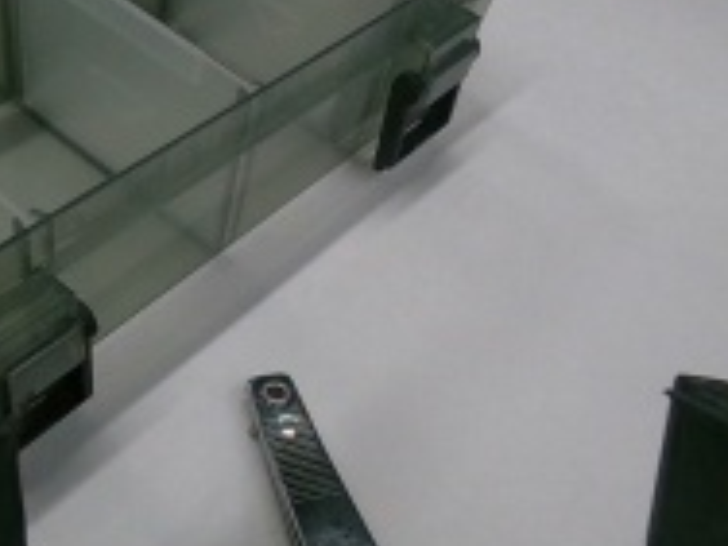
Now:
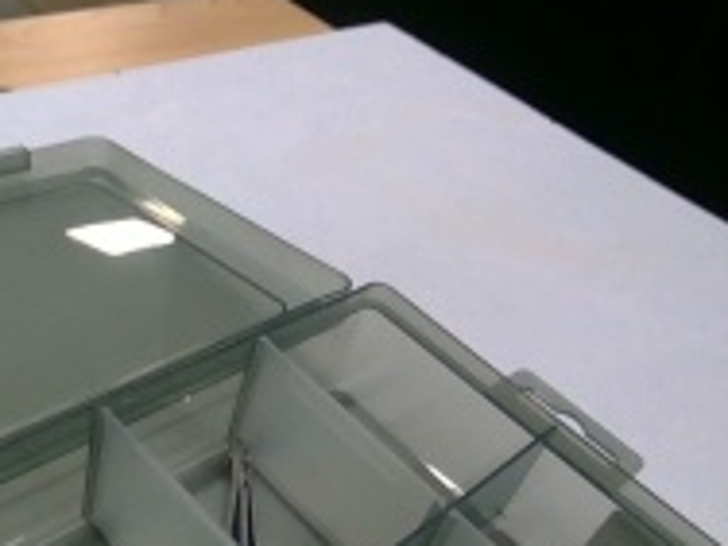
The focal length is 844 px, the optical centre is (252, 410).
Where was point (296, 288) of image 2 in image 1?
out of view
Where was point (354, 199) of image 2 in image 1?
out of view
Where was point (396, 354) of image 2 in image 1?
out of view
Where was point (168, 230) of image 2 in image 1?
out of view
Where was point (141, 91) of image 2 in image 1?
out of view
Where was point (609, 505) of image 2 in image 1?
out of view
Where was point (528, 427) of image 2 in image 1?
out of view
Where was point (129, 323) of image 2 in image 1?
out of view
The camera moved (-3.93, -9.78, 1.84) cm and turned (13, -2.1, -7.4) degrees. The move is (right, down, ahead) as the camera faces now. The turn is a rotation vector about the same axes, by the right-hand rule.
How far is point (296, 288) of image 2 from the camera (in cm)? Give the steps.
Match in image 1: out of view, so can't triangulate
Depth by eye ≈ 26.7 cm
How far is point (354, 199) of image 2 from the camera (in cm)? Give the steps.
Match in image 1: out of view, so can't triangulate
Depth by eye ≈ 35.4 cm
